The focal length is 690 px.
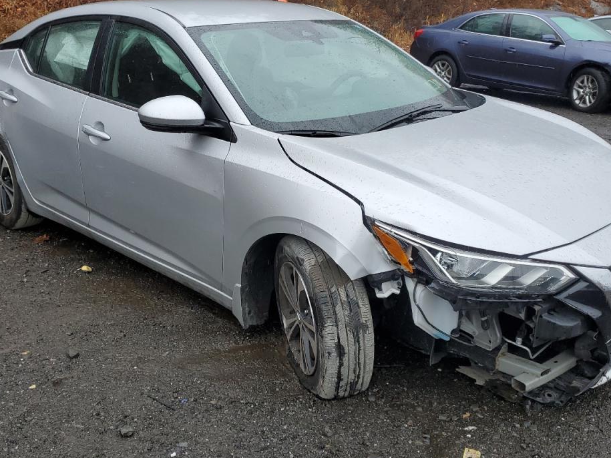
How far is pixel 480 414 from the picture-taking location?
296cm

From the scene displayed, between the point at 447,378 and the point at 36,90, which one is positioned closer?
the point at 447,378

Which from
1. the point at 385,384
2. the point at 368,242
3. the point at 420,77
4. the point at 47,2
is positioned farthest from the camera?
the point at 47,2

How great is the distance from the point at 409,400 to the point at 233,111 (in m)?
1.54

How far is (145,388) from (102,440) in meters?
0.39

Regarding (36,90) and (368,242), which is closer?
(368,242)

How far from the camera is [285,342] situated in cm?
347

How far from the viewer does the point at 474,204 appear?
2680mm

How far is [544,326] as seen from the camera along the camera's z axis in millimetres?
2488

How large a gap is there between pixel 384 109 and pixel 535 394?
1578mm

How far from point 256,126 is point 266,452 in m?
1.43

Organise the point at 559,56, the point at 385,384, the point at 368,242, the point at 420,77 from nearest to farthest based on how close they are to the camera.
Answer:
the point at 368,242 < the point at 385,384 < the point at 420,77 < the point at 559,56

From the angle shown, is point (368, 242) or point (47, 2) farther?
point (47, 2)

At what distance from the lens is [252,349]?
352 centimetres

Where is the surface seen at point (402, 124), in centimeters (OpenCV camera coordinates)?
(48, -51, 340)

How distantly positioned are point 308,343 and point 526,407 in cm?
99

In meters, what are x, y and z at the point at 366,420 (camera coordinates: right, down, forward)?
(0.26, 0.82, 2.93)

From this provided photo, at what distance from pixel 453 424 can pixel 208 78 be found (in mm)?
1944

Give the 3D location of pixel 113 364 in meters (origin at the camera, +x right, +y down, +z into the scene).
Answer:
(-0.95, 0.67, 3.43)

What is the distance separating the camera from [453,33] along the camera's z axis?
11.9 m

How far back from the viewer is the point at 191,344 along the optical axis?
11.8ft

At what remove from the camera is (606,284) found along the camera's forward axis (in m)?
2.52

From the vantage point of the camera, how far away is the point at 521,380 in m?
2.65
